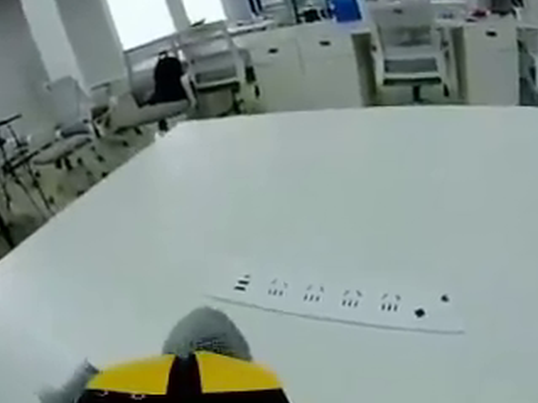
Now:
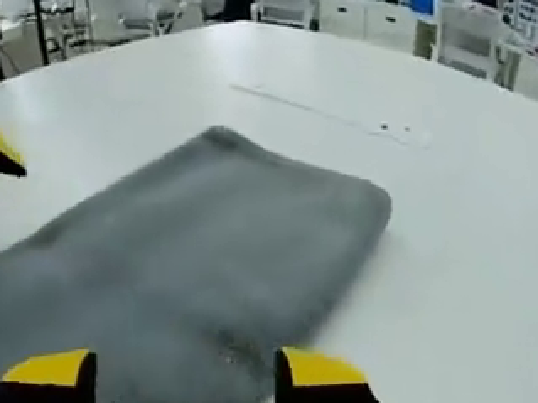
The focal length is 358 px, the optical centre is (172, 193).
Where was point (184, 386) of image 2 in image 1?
out of view
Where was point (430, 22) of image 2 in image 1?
[364, 31]
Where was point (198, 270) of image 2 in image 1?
out of view
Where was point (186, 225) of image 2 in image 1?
out of view
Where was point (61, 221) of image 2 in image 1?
out of view
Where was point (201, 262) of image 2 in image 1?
out of view
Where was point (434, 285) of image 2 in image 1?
out of view
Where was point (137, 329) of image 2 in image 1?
out of view
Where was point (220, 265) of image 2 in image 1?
out of view
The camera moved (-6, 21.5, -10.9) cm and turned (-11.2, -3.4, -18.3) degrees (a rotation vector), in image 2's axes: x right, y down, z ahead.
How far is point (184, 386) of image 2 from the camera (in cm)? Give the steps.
Match in image 1: out of view, so can't triangulate
Depth by eye ≈ 15.2 cm
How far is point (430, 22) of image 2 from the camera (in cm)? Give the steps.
Match in image 1: (364, 31)
Lens distortion: too large to triangulate
Depth by eye ≈ 186.8 cm
